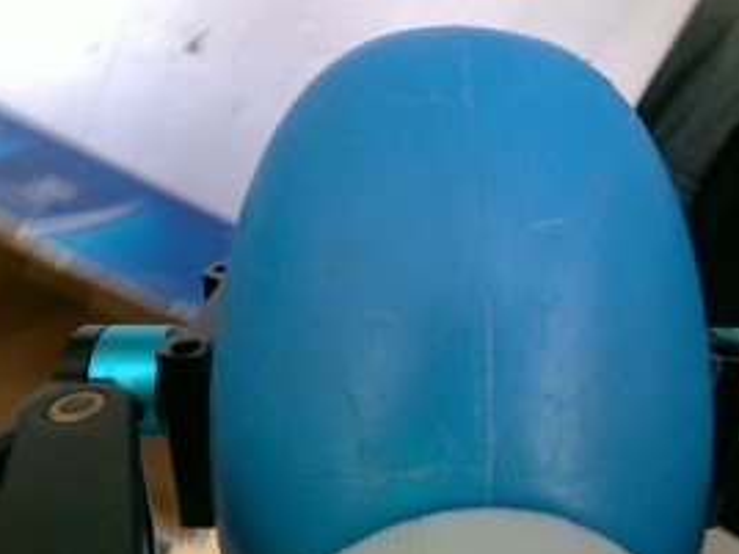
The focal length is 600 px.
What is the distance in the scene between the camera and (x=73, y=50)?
35.3 cm

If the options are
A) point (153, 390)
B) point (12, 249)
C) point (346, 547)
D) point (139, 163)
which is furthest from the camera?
point (139, 163)

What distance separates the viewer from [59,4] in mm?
346

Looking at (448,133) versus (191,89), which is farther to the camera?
(191,89)

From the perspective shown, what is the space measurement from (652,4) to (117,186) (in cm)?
33.2

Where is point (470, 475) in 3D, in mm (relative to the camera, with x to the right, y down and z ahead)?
(10, 20, 61)

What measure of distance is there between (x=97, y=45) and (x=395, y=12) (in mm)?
176

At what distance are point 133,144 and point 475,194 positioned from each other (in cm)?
34.4

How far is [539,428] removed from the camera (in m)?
0.062

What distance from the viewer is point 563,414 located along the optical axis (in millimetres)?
63

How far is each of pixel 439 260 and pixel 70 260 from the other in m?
0.188

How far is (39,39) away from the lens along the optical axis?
1.150 feet

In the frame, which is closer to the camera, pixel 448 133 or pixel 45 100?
pixel 448 133

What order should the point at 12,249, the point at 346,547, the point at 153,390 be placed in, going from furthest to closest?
the point at 12,249 → the point at 153,390 → the point at 346,547

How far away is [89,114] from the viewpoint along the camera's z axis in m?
0.363

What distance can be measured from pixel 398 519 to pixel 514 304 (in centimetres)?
2.6

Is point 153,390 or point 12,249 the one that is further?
point 12,249

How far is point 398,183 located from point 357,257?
0.035ft

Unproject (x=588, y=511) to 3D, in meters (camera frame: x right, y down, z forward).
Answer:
(0.023, 0.024, 0.061)

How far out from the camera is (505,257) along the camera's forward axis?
0.223ft

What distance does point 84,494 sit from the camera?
0.059 m

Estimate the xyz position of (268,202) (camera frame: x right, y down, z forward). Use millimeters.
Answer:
(-13, -10, 78)

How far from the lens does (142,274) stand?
23.2cm
